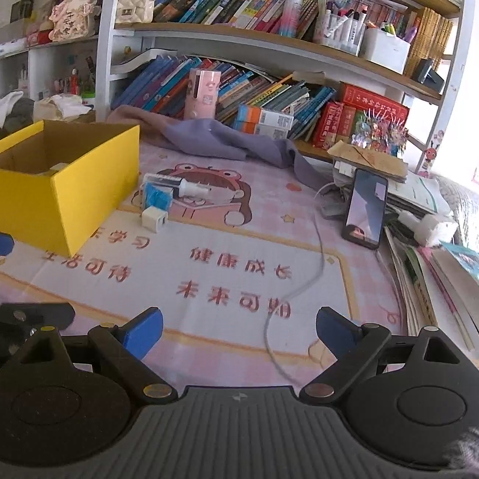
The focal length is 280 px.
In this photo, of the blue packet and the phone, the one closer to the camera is the blue packet.
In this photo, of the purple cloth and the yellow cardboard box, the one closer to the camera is the yellow cardboard box.
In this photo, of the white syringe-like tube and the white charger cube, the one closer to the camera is the white charger cube.
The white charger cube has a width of 1.3in.
